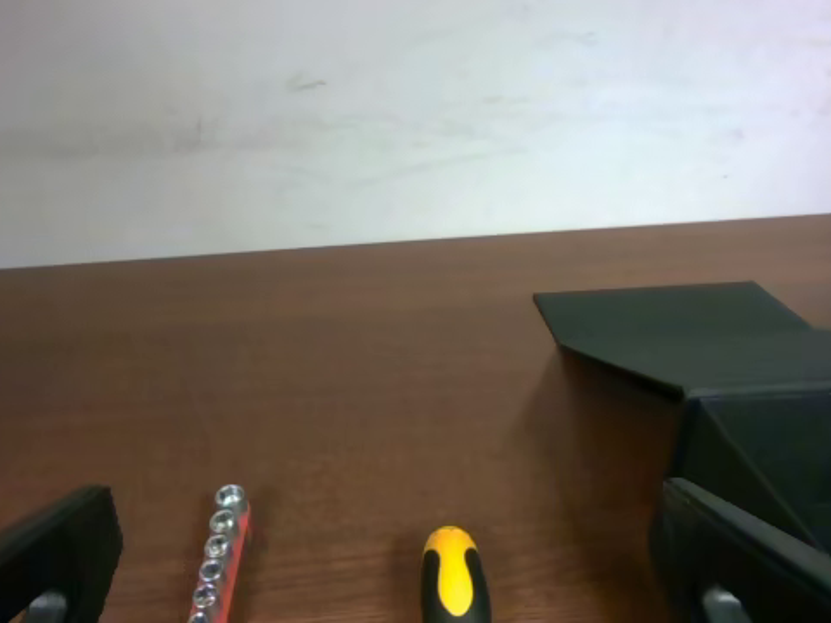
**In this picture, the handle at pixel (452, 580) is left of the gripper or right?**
Right

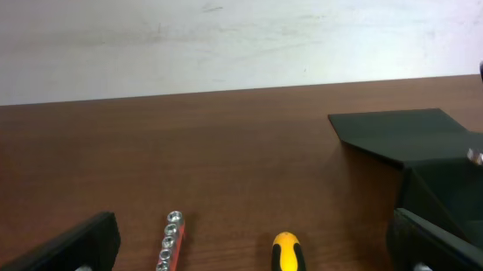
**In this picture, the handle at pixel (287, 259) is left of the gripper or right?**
Right

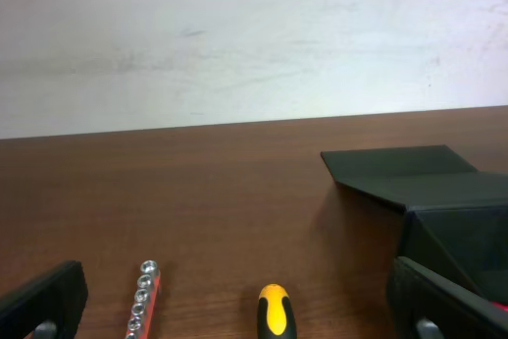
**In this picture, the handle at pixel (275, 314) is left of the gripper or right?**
Right

